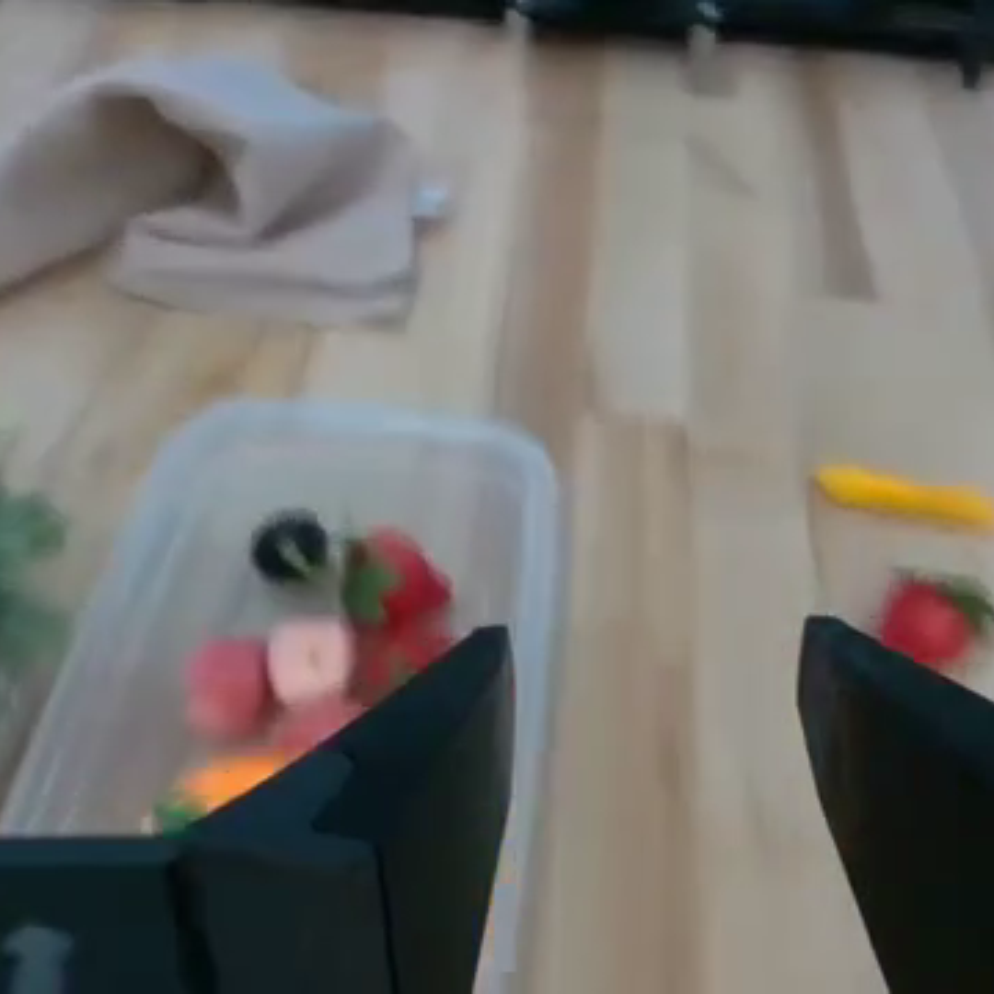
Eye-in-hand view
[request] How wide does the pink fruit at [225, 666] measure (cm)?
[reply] 2.2 centimeters
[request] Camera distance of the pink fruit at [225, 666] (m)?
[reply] 0.261 meters
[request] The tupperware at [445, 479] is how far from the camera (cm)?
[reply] 33.8 centimeters
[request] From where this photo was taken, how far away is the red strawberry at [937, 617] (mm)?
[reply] 283 millimeters
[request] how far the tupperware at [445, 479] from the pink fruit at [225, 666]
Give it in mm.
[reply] 110 millimeters
